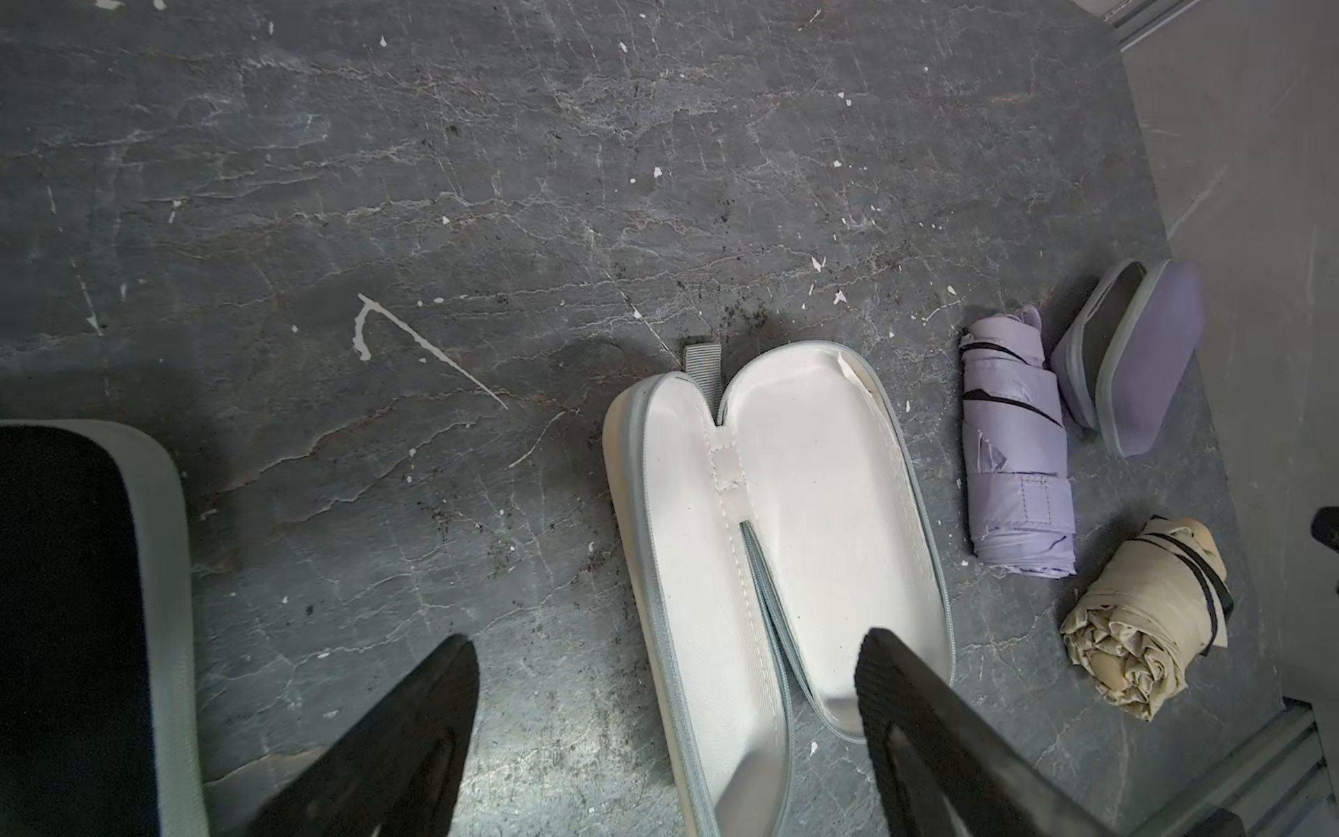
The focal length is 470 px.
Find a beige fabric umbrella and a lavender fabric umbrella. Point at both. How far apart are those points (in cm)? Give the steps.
Beige fabric umbrella: pixel (1151, 614), depth ≈ 30.7 cm
Lavender fabric umbrella: pixel (1020, 503), depth ≈ 28.3 cm
Offset in the image plane ≈ 12.7 cm
Depth offset = 30.7 − 28.3 = 2.4 cm
Straight-line distance = √(offset in the image plane² + depth offset²) = √(12.7² + 2.4²) = 12.9 cm
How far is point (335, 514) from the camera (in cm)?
17.3
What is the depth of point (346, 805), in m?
0.057
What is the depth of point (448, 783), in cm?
8.3
